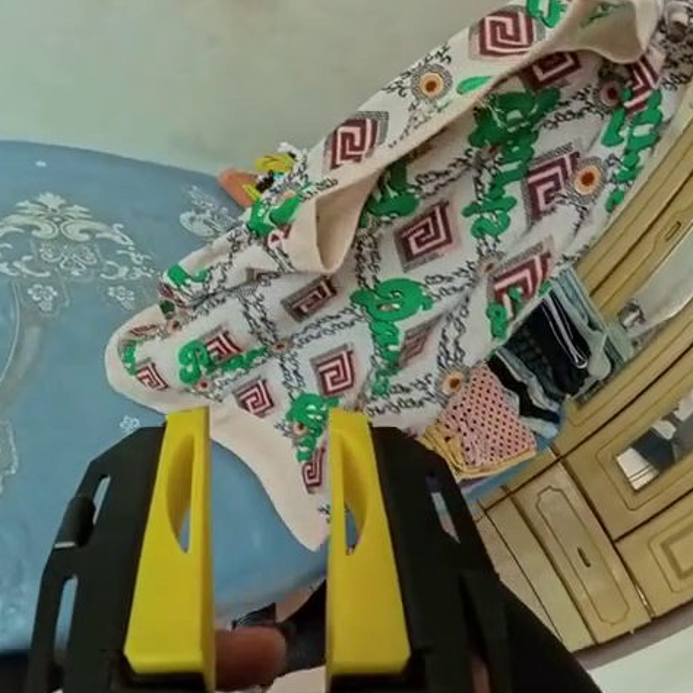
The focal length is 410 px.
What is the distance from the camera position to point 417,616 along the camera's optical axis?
2.50 inches

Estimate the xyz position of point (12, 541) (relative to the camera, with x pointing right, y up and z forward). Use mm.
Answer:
(-273, -152, 236)

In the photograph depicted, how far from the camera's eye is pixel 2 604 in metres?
0.20

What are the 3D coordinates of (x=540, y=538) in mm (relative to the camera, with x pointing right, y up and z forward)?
(862, -766, 1547)

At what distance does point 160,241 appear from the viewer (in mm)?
708

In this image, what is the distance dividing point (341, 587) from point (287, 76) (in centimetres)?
128.5

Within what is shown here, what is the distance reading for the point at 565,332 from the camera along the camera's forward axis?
0.89 m

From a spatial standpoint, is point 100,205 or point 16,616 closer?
point 16,616

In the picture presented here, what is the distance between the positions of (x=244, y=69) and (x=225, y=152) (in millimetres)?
246

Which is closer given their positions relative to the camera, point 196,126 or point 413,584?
point 413,584

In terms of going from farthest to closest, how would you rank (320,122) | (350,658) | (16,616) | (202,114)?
(320,122)
(202,114)
(16,616)
(350,658)

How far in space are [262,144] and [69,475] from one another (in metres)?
1.11

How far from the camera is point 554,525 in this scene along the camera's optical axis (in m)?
1.51

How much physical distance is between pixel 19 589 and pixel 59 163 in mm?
872

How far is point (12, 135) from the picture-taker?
707 millimetres

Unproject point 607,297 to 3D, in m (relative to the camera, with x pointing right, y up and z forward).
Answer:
(0.929, 0.206, 1.339)

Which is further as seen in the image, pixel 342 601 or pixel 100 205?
pixel 100 205

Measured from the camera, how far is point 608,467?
1.37m

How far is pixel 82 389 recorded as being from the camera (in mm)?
392

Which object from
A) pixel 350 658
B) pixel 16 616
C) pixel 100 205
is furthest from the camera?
pixel 100 205

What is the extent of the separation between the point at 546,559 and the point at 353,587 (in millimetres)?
1882

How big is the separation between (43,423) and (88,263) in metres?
0.32

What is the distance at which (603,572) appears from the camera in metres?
1.32
